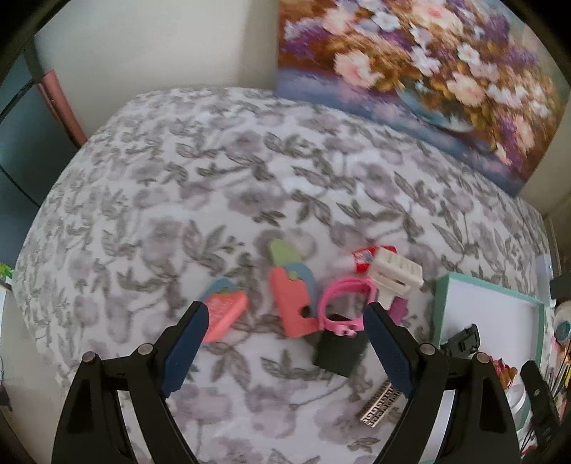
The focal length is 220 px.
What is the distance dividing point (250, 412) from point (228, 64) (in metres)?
0.652

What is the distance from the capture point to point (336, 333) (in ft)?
0.545

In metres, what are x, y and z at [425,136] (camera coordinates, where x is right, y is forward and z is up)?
(0.270, 0.318, 0.209)

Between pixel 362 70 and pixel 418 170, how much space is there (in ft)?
0.661

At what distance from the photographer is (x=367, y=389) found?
0.579ft

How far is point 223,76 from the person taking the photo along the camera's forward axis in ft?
1.369

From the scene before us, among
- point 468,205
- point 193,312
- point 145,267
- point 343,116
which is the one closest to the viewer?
point 193,312

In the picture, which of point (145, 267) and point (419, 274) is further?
point (145, 267)

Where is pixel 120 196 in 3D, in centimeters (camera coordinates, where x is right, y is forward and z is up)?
(-26.9, 27.8, 7.9)

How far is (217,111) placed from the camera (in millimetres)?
360

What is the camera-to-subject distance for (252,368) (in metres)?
0.189

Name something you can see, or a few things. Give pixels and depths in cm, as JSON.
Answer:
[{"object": "white clip", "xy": [395, 275], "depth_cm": 17.9}, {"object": "patterned bar", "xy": [378, 406], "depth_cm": 15.8}, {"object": "floral cloth", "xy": [213, 185], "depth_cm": 27.8}, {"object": "salmon block", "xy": [225, 313], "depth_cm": 19.2}, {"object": "pink strap", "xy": [343, 303], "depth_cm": 21.5}, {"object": "black block", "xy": [339, 352], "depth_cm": 17.2}]

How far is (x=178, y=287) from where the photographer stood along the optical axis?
222 millimetres

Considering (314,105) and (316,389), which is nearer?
(316,389)

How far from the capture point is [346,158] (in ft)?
0.976

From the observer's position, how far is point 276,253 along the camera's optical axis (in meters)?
0.224

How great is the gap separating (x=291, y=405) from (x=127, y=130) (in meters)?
0.606

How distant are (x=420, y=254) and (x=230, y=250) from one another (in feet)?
0.750
